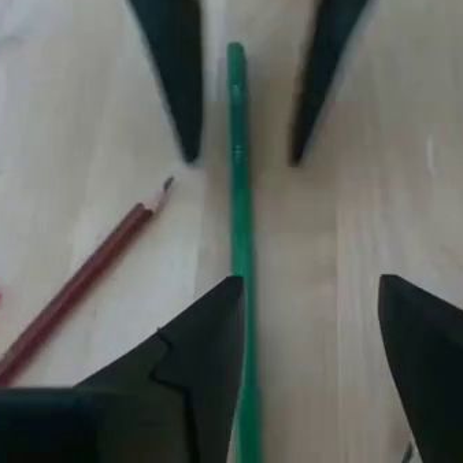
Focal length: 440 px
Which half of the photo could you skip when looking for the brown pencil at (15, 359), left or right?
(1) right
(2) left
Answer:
(1)
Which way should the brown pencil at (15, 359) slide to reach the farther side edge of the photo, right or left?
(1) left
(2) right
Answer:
(2)
